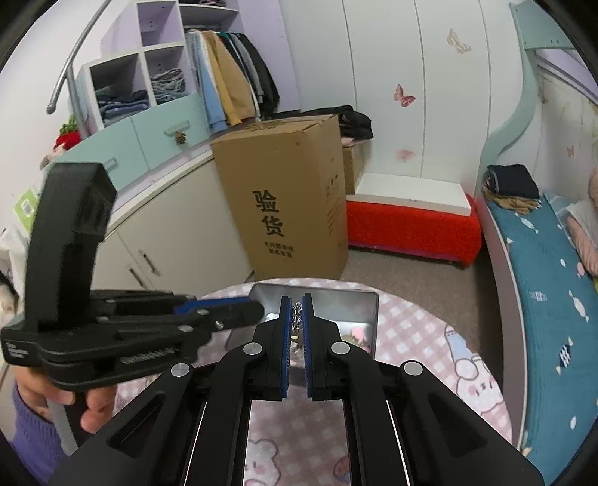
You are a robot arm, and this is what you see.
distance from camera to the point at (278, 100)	1.173m
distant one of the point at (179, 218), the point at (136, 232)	the point at (179, 218)
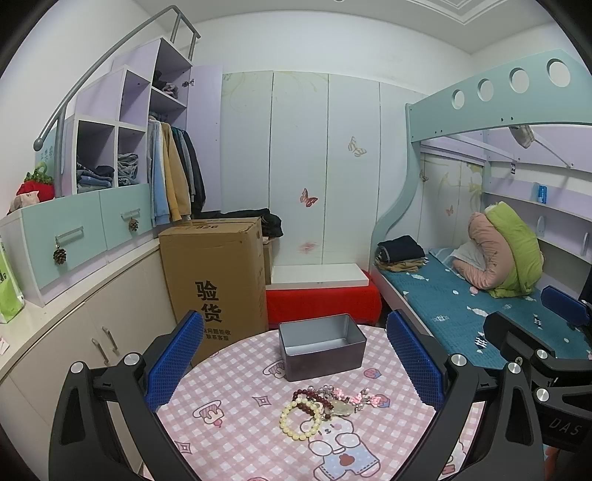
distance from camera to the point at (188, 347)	0.091m
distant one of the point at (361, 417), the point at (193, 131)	the point at (193, 131)
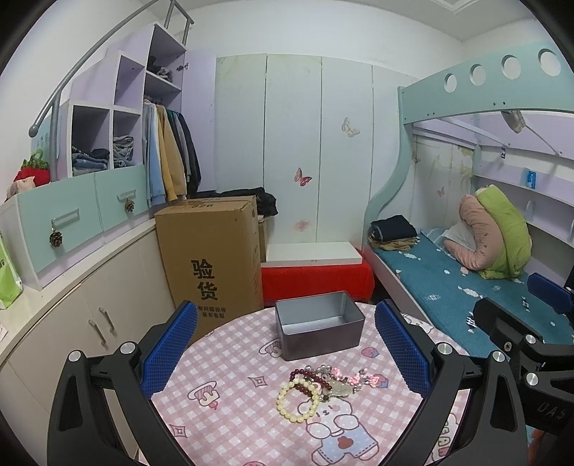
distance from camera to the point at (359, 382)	0.286m
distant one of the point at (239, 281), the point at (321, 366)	the point at (239, 281)
